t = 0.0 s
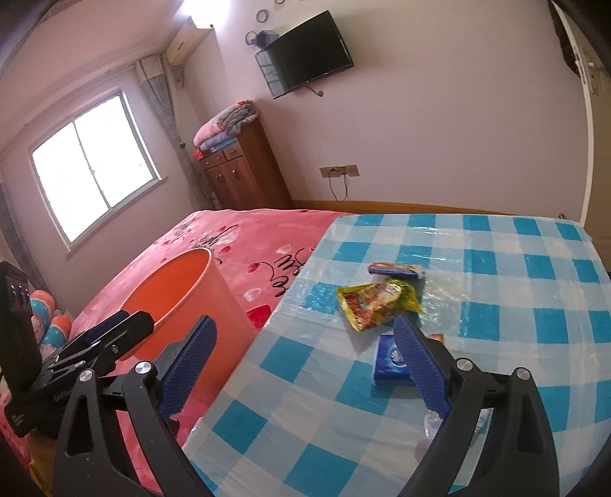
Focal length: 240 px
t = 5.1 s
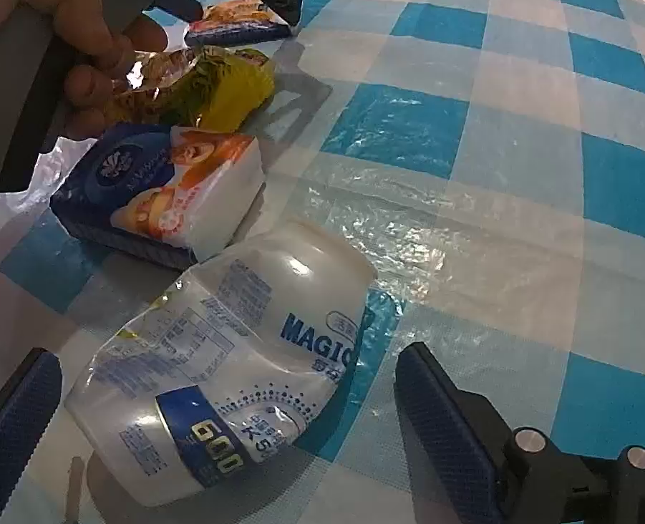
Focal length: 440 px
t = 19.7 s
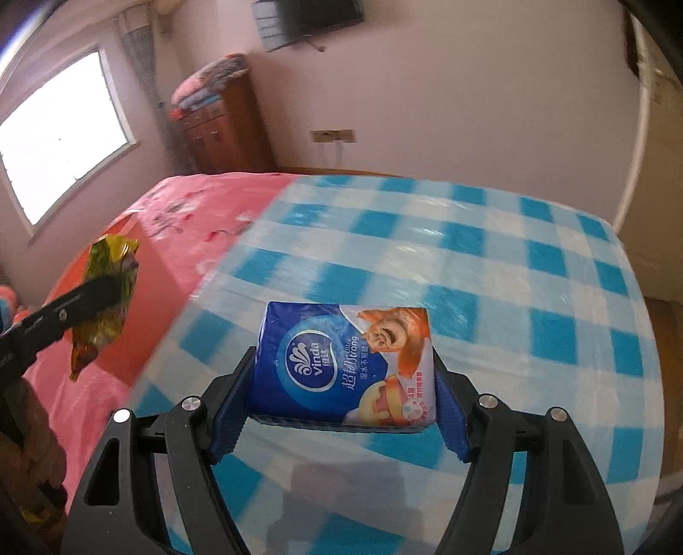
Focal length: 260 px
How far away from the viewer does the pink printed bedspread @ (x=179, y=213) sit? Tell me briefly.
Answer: 80.7 centimetres or so.
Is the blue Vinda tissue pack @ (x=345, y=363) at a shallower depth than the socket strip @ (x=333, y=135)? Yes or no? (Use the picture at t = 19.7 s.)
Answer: Yes.
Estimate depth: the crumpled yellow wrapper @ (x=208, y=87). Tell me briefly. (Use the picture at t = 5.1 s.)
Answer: 18.3 centimetres or so.
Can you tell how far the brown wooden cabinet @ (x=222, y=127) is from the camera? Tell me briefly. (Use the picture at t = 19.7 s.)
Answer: Its depth is about 160.1 centimetres.
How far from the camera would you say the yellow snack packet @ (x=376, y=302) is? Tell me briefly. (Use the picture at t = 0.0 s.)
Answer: Roughly 28.4 centimetres from the viewpoint.
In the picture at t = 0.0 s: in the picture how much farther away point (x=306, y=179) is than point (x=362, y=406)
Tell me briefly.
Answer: About 181.0 centimetres further away.
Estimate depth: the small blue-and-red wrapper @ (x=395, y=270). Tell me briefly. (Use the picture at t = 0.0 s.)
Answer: The depth is 29.7 centimetres.
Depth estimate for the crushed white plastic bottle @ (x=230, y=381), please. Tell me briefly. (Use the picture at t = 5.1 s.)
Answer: The crushed white plastic bottle @ (x=230, y=381) sits about 10.7 centimetres away.
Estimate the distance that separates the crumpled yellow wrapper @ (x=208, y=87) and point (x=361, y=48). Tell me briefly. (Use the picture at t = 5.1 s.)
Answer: Roughly 10.2 centimetres.
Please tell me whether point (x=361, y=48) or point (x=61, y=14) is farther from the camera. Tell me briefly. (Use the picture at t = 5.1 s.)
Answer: Point (x=361, y=48), I'd say.
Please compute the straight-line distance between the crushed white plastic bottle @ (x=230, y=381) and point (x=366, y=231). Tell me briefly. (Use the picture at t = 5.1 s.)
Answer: Roughly 7.7 centimetres in a straight line.
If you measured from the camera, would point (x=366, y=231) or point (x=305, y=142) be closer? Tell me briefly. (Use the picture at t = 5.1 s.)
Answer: Point (x=366, y=231).
